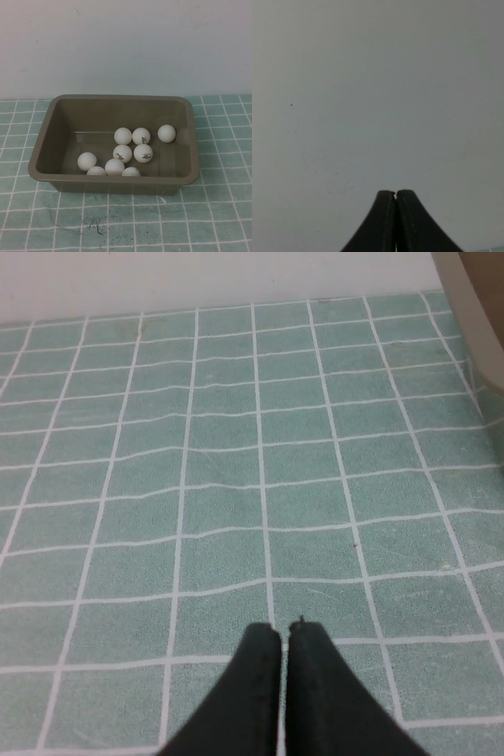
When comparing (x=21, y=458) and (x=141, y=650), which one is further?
(x=21, y=458)

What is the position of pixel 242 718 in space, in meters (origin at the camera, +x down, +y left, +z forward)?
(0.028, 0.001, 0.081)

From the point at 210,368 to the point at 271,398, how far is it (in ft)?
0.205

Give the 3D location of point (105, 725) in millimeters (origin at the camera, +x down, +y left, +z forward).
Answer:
(89, 59, 257)

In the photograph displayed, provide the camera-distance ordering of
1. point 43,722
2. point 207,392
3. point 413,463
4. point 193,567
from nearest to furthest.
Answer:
point 43,722 < point 193,567 < point 413,463 < point 207,392

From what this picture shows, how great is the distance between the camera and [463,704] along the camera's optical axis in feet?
0.825

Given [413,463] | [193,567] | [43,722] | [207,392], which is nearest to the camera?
[43,722]

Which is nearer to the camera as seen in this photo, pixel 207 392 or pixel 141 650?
pixel 141 650

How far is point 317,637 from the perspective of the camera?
107 millimetres

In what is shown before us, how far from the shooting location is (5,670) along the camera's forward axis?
0.920 ft

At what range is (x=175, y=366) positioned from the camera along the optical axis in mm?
471

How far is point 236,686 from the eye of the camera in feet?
0.297

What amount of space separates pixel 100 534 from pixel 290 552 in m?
0.104

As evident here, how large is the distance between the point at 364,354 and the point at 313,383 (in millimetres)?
55

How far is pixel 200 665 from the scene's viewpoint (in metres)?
0.274

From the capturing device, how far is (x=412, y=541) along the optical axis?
12.63 inches

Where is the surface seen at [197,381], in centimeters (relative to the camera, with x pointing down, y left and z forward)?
(-8.7, 3.9, 45.3)

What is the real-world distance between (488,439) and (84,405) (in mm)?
266

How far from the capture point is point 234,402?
0.430m

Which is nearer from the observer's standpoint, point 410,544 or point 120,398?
point 410,544

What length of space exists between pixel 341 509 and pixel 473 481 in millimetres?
77

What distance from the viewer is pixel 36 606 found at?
0.307 metres

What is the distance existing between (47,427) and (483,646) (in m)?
0.301
